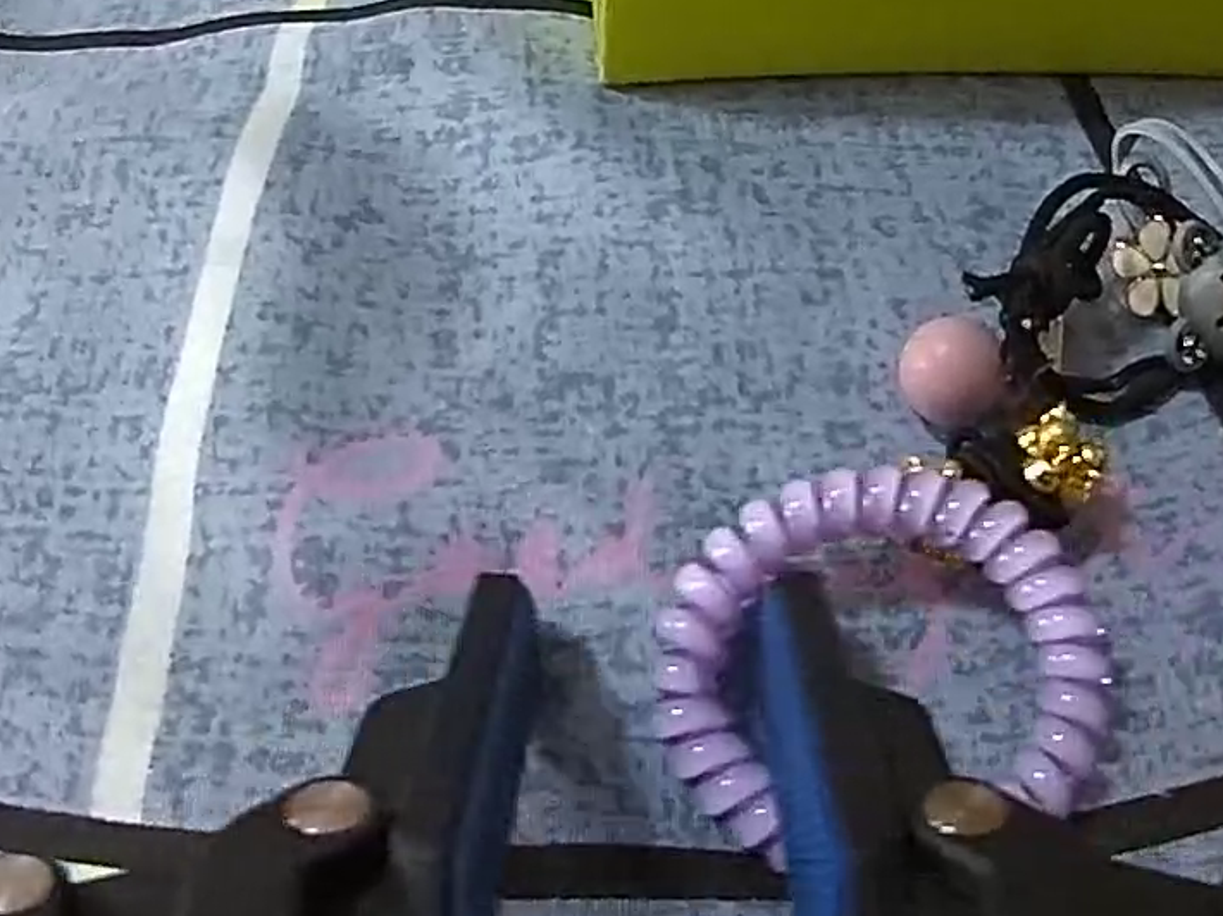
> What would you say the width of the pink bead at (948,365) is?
15 millimetres.
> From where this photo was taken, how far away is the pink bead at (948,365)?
139 millimetres.
